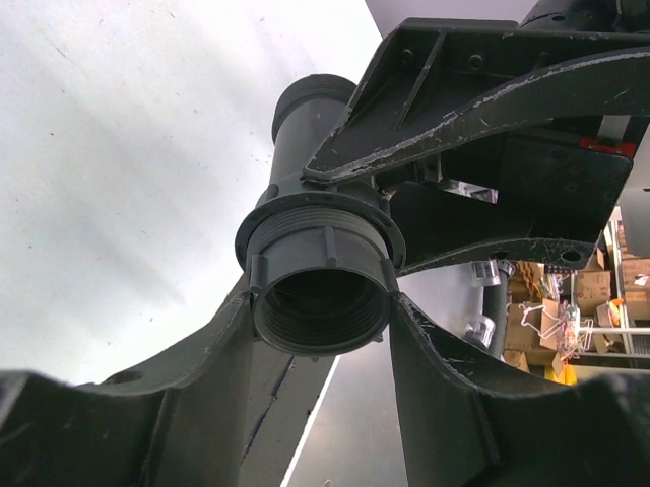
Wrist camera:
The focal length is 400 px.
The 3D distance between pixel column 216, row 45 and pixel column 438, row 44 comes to 30.5 cm.
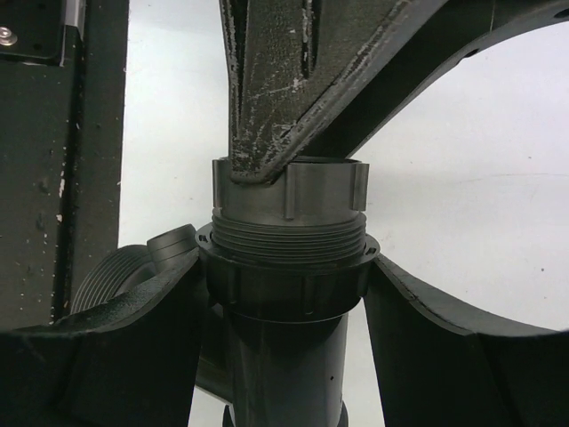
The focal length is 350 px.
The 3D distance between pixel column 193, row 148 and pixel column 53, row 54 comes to 13.8 cm.
